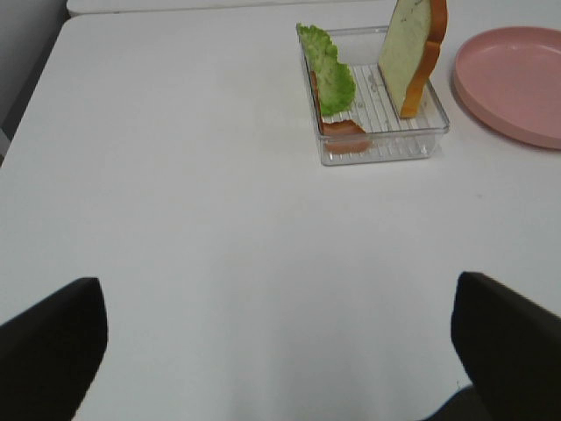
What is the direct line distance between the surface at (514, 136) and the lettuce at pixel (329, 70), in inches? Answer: The distance is about 8.8in.
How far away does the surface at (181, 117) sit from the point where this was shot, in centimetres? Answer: Somewhere near 51.7cm.
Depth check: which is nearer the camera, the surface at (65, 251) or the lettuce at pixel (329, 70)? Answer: The surface at (65, 251) is the nearer one.
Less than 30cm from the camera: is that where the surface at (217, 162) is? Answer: no
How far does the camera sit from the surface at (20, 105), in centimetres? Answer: The surface at (20, 105) sits about 62.8cm away.
